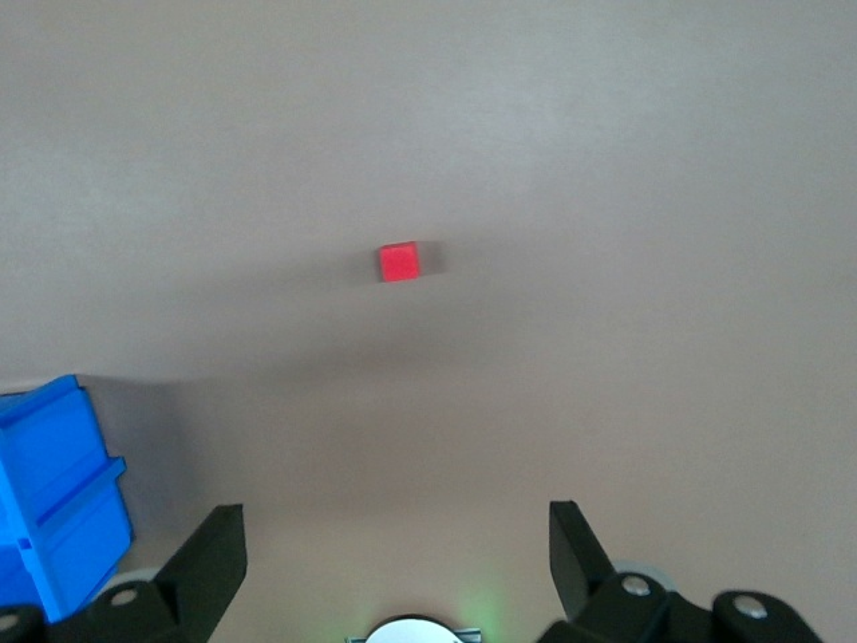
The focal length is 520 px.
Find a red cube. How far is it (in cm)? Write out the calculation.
Position in the image: (399, 257)
Edges: (380, 264), (418, 259)
Size in pixels = sqrt((418 - 380)**2 + (264 - 259)**2) = 38 px
Actual size ~ 4.0 cm
Distance from the camera = focal length * actual size / size in pixels = 520 * 4.0 / 38 = 54.7 cm
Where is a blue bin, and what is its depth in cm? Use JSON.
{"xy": [67, 536], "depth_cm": 55.5}
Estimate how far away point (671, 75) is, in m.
0.50
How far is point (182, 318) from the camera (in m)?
0.59
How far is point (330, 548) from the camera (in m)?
0.67
